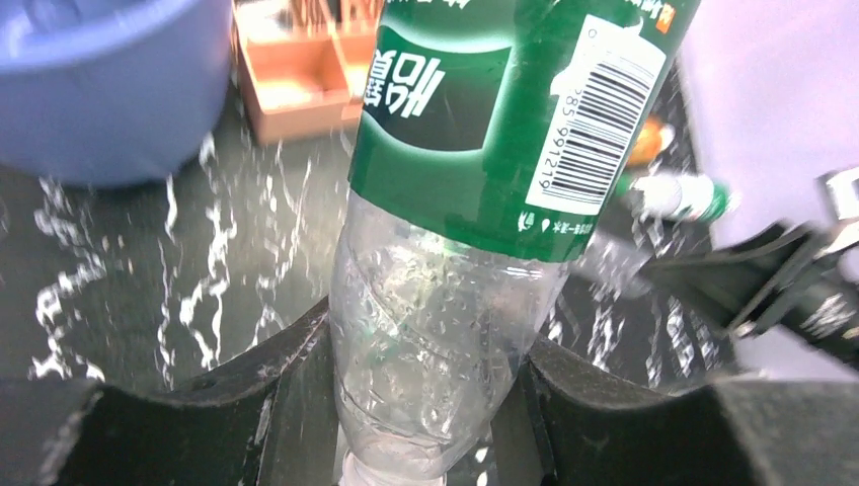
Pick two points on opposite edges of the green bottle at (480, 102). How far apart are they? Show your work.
Actual size ~ 4.7 cm
Edges: (369, 79), (636, 135)
Apparent size = sqrt((636 - 369)**2 + (135 - 79)**2) = 273 px
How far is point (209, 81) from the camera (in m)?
0.303
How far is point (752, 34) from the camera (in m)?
0.650
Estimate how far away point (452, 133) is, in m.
0.070
